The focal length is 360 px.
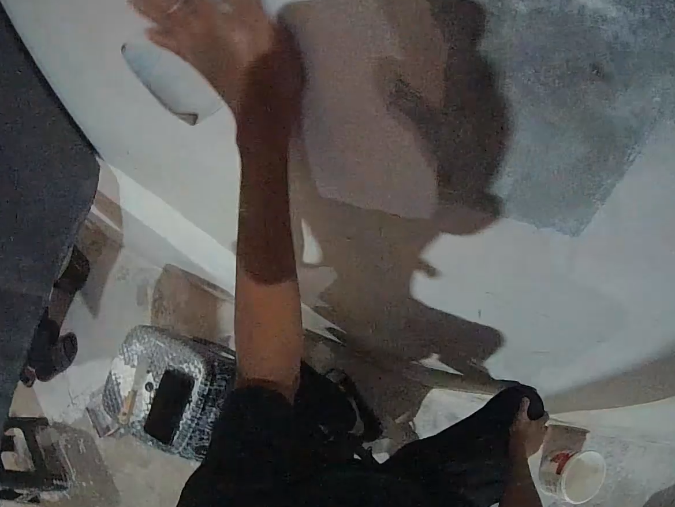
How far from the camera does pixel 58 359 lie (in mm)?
1132

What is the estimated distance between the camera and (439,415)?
1031 mm

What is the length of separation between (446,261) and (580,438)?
46.34 inches

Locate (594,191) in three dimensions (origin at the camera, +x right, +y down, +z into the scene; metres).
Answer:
(0.180, -0.042, 0.198)

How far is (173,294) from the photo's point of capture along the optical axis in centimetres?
123.1

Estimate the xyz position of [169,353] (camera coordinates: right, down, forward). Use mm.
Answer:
(-386, 234, 735)

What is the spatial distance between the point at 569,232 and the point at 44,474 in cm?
173.8

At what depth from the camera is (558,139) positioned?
0.600 ft

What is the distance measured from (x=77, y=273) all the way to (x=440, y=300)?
1.51 meters

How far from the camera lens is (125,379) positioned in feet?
2.30

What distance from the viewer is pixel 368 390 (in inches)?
41.45

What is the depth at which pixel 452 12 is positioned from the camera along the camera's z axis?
145 millimetres

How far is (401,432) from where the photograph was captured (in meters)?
1.02

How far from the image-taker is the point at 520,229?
0.894ft

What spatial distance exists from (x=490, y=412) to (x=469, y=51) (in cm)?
71.7

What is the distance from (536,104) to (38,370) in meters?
1.81

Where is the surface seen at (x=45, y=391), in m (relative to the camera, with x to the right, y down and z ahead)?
(-1.259, 0.609, 1.065)
